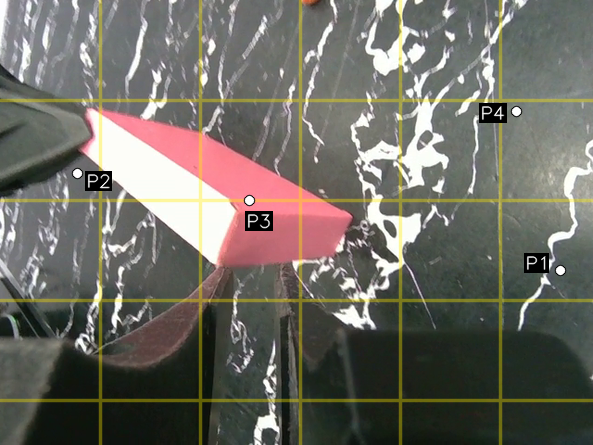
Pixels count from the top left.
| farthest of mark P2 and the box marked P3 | Mark P2. |
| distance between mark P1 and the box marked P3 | 0.119 m. |
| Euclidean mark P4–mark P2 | 0.367 m. |
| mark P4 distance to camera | 0.165 m. |
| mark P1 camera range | 0.154 m. |
